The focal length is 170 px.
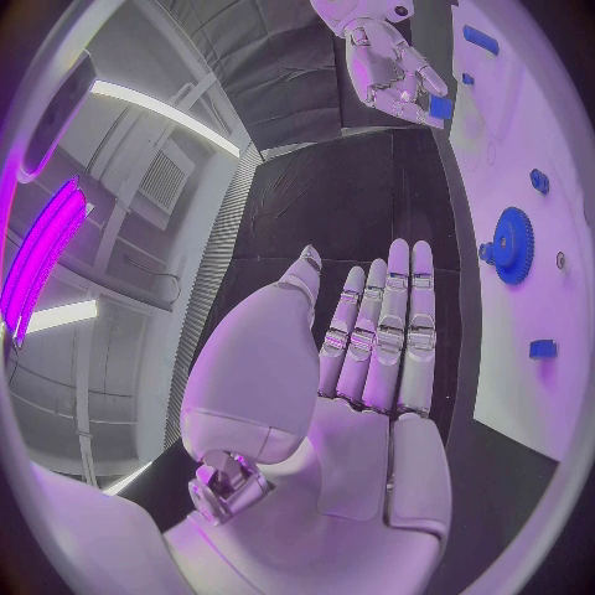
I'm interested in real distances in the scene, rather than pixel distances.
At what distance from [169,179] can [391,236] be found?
2325 millimetres

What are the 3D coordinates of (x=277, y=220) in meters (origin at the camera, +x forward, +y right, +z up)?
(1.018, -0.146, 0.409)

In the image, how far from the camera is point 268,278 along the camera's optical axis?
3.046 feet

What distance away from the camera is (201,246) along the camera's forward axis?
1.456m

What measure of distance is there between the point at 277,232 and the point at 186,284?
105.5 centimetres

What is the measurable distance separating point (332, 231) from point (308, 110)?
86.8cm

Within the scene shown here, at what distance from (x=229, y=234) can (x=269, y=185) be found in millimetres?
464

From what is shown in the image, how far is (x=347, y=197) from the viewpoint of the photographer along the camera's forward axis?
813 millimetres

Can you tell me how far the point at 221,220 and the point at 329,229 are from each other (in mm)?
1165

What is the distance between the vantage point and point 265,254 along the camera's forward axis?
3.225 feet

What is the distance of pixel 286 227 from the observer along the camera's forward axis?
959 millimetres

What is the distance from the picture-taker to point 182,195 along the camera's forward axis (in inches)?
65.64

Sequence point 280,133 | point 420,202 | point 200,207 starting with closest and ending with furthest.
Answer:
point 420,202 < point 280,133 < point 200,207

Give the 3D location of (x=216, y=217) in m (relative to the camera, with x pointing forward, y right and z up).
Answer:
(1.526, -0.860, 0.681)

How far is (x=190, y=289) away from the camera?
1.362 m

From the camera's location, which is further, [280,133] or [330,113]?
[280,133]

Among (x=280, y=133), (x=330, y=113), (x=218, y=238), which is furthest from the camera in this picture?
(x=218, y=238)

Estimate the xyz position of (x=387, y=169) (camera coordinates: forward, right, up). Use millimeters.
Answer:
(732, 471, 566)

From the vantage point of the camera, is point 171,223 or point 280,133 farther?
point 171,223

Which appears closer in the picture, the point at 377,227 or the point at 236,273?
the point at 377,227

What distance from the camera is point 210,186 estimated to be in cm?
174.5

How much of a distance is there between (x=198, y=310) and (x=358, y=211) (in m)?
1.283

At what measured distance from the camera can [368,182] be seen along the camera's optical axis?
77.0cm
